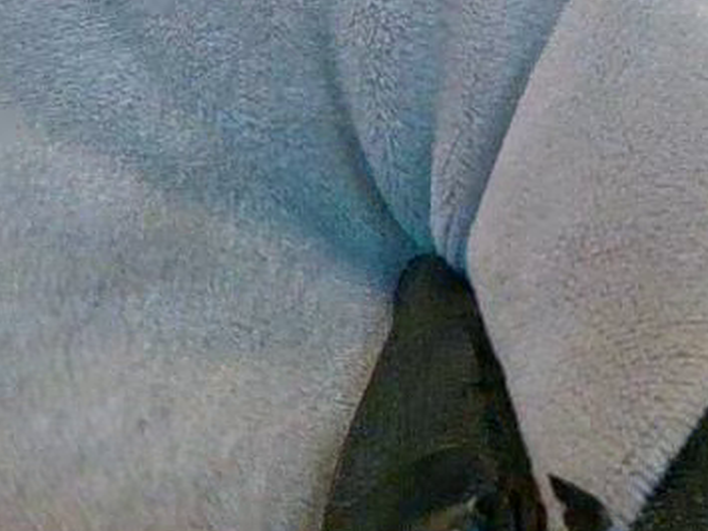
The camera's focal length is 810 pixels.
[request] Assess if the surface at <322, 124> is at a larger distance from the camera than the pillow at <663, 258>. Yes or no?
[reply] yes
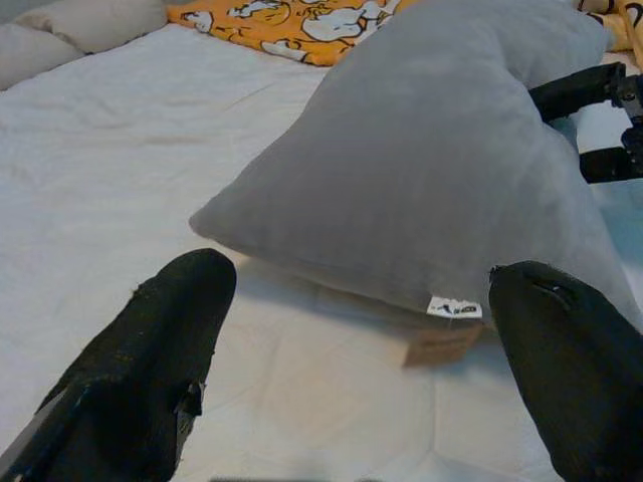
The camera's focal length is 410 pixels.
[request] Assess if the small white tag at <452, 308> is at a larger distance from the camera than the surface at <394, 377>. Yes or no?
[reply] no
